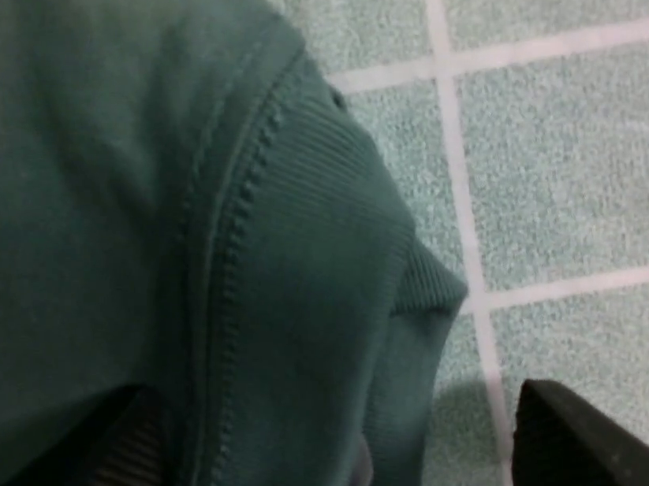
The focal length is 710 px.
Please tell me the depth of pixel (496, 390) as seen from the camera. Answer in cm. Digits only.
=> 11.4
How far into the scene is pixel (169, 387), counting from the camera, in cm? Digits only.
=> 11.0
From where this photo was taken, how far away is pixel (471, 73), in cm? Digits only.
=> 10.7
